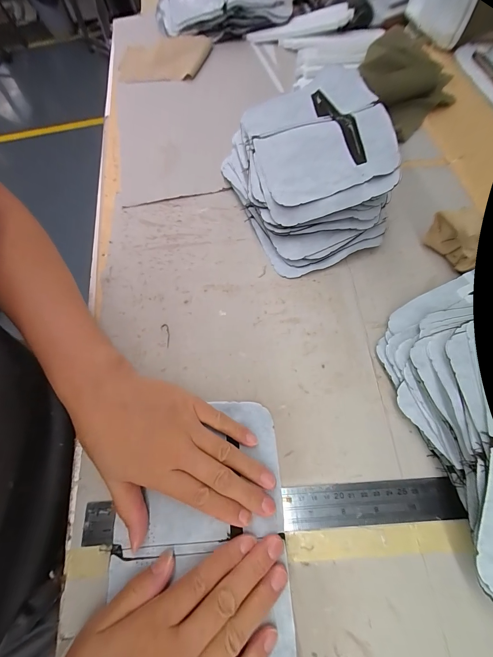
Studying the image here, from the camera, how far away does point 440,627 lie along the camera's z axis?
18.8 centimetres

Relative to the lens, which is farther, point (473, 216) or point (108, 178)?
point (108, 178)

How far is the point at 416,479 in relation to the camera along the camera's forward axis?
0.731 feet

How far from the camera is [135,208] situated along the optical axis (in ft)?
1.14

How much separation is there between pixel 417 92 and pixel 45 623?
2.600ft

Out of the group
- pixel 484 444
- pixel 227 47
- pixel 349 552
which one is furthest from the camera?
pixel 227 47

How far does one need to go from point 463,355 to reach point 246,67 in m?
0.62

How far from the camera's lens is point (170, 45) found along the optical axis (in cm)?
48.9

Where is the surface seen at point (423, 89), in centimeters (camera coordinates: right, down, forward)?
(25.5, -34.4, 39.4)

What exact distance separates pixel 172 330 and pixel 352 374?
183 mm

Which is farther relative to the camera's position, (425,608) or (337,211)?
(337,211)

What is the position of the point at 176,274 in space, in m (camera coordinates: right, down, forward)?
(-0.078, -0.061, 0.306)

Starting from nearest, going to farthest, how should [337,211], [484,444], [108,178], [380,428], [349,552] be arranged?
[484,444] < [349,552] < [380,428] < [337,211] < [108,178]

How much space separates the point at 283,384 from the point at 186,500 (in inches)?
4.79

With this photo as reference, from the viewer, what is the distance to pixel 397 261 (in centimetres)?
30.6

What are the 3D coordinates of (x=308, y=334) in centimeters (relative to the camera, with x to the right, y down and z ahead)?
(6.3, 0.6, 27.6)

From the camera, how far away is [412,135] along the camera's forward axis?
1.258 ft

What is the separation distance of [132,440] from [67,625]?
0.433 ft

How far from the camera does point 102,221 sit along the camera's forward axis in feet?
1.13

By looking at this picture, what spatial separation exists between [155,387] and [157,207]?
0.795 ft

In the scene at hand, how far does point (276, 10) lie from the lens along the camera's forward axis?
494 millimetres

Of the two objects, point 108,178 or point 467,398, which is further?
point 108,178

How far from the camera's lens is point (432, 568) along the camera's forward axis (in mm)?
201
